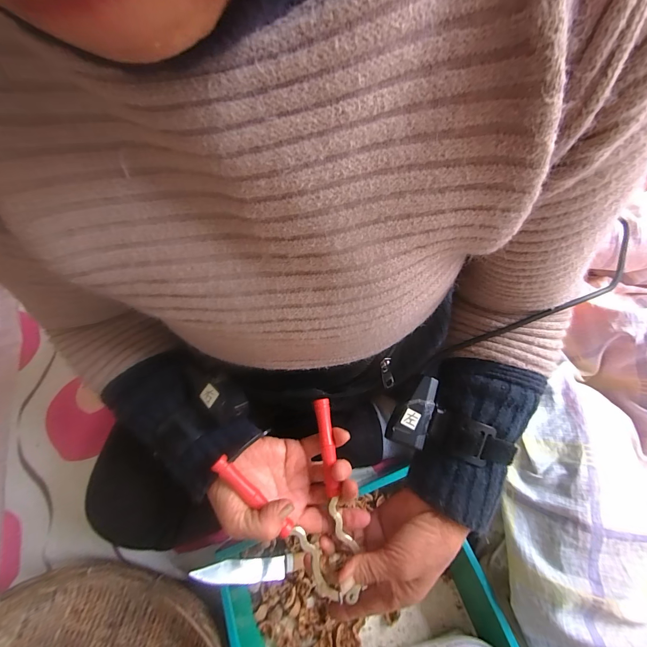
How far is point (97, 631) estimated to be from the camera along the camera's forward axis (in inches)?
16.55

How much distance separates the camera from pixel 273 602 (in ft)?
1.378

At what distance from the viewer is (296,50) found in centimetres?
11.5

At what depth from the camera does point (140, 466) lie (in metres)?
0.345

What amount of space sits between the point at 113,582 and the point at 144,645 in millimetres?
87

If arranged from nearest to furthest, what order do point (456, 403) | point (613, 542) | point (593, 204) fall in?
1. point (593, 204)
2. point (456, 403)
3. point (613, 542)

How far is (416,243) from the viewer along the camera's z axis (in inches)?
6.76

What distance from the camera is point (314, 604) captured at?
1.405 ft

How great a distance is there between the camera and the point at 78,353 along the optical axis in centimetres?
31.4

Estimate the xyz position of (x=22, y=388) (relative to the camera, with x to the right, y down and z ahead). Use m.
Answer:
(-0.526, 0.114, 0.557)

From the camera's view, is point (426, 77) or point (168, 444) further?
point (168, 444)

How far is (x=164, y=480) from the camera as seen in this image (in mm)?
341

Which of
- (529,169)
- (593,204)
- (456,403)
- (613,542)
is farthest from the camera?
(613,542)

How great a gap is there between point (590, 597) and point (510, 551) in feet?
0.236

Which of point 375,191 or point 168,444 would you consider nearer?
point 375,191

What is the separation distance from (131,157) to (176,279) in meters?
0.063

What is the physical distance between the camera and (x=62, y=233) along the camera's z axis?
162mm

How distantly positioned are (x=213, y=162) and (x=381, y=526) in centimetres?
32.9

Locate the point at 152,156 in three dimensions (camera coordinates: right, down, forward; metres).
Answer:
(-0.081, -0.080, 0.151)

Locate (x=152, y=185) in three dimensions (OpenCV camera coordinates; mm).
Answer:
(-85, -69, 159)

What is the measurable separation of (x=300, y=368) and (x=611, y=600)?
0.392 meters

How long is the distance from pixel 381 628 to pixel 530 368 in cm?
40.9

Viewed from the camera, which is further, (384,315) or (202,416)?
(202,416)
